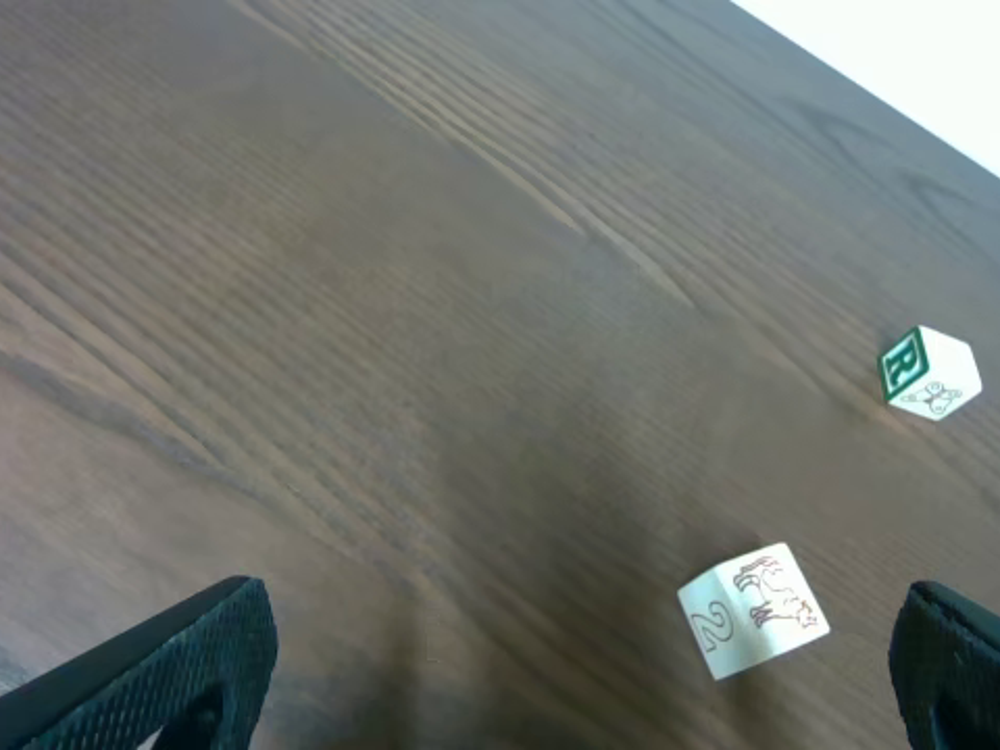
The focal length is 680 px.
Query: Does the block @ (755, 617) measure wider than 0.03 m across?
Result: yep
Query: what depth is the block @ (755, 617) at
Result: The block @ (755, 617) sits about 0.205 m away.
